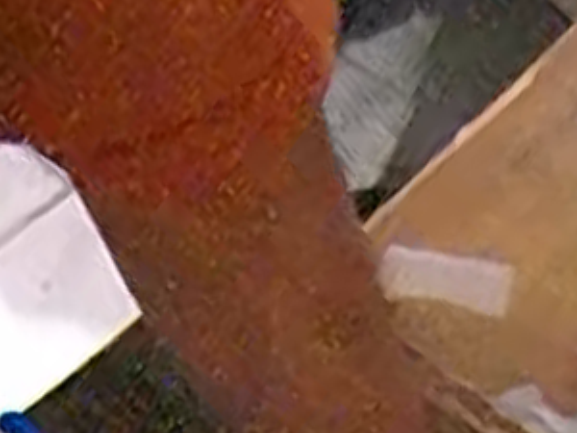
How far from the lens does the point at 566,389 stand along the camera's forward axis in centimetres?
63.6

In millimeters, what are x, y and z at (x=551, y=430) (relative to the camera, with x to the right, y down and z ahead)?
(117, 95, 619)

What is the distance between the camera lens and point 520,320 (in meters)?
0.668

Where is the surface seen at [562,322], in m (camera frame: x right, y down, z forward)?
(0.130, 0.050, 0.662)

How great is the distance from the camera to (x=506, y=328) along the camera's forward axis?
2.176 feet

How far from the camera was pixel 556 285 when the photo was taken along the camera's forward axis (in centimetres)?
68.0

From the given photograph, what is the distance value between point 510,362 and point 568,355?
27mm

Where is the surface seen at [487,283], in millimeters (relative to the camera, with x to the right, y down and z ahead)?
(96, 33, 674)

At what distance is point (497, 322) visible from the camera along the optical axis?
66.2cm

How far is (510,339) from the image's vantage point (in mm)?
659

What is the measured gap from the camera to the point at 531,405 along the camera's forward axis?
0.630 metres

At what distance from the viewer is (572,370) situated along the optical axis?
641 mm

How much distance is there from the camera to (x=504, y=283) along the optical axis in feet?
2.204
